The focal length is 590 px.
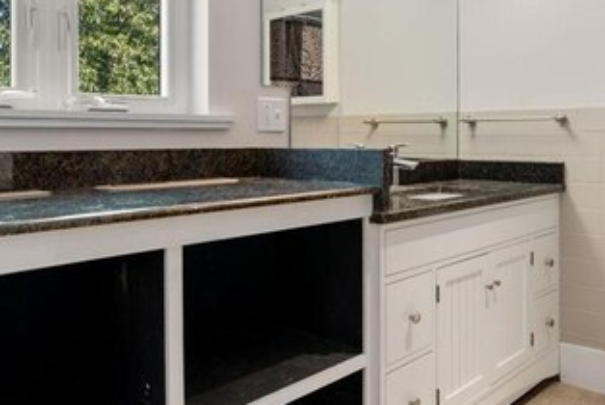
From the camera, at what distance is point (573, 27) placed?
231cm

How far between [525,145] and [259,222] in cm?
159

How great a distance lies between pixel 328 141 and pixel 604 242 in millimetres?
1205

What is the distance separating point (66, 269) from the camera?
1578 millimetres

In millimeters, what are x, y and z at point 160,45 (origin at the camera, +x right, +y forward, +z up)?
(-441, 1904, 506)

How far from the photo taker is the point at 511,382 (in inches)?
86.5

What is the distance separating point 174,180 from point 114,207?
1.95 feet

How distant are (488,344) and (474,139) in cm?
102

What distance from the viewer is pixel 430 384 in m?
1.83

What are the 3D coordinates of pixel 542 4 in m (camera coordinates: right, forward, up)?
(1.06, 2.39, 0.87)

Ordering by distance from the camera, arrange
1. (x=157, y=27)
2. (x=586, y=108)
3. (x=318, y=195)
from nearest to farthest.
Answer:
(x=318, y=195)
(x=157, y=27)
(x=586, y=108)

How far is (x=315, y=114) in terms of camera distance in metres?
2.13

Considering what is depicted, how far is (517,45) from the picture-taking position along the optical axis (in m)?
2.50

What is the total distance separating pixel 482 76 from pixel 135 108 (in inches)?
62.7

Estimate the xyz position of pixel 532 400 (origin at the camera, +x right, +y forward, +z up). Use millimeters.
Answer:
(932, 2353, -787)

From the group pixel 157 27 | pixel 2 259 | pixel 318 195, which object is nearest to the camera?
pixel 2 259

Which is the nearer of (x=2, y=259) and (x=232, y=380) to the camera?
(x=2, y=259)

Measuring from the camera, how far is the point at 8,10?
5.31ft

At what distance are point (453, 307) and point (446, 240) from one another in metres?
0.23

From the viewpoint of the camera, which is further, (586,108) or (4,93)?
(586,108)

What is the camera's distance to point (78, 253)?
3.69ft

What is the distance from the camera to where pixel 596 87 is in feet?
7.42
